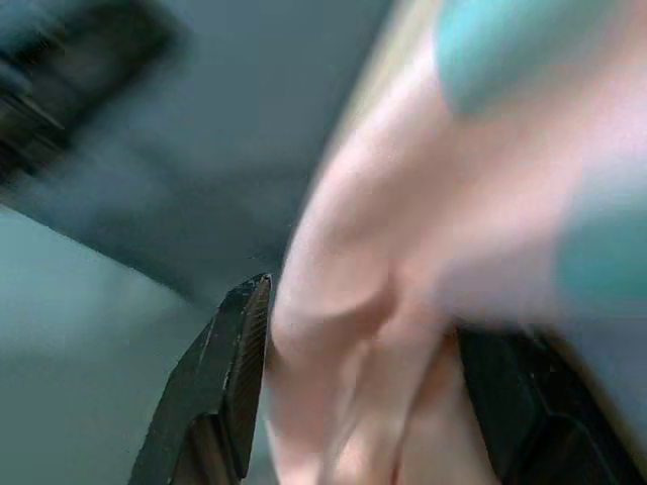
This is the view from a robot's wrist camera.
measured distance the spot at pixel (476, 332) to the spot at pixel (454, 391) (cm)	1.6
distance camera to the spot at pixel (442, 335) (cm)	8.5
foreground pick, the spot at pixel (610, 459) vs the spot at pixel (325, 414)	spot at pixel (610, 459)
depth to the spot at pixel (436, 397) (cm)	8.9
the spot at pixel (454, 391) range from camera (cm)	8.8
depth reading for the spot at pixel (394, 309) (cm)	8.7
depth reading for the spot at pixel (476, 332) (cm)	8.2
